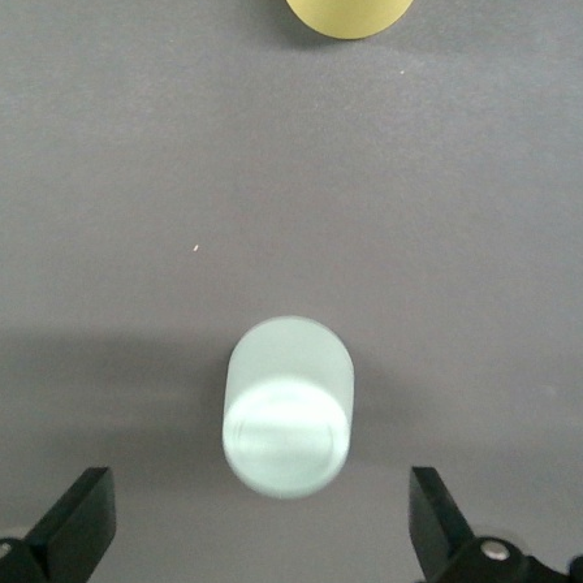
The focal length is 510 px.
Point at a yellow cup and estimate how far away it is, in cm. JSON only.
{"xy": [342, 16], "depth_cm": 24.2}
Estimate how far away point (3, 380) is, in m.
0.30
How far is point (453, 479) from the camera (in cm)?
30.7
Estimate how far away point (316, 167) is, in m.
0.28
